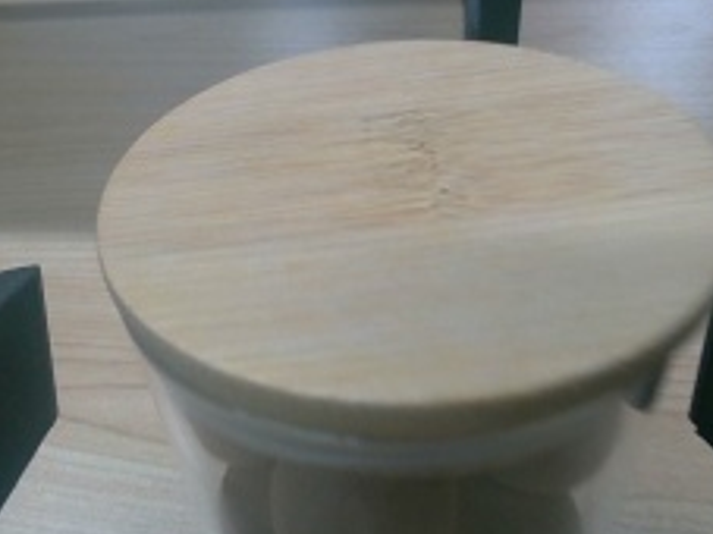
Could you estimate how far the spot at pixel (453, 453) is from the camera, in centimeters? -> Approximately 7.1 cm.
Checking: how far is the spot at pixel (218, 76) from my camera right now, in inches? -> Roughly 12.4 in.
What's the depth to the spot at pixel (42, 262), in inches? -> The depth is 8.5 in.
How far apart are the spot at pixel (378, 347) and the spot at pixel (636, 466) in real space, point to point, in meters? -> Roughly 0.113 m.
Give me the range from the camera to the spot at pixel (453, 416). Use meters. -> It's about 0.068 m away.
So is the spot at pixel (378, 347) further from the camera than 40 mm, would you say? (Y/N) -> Y
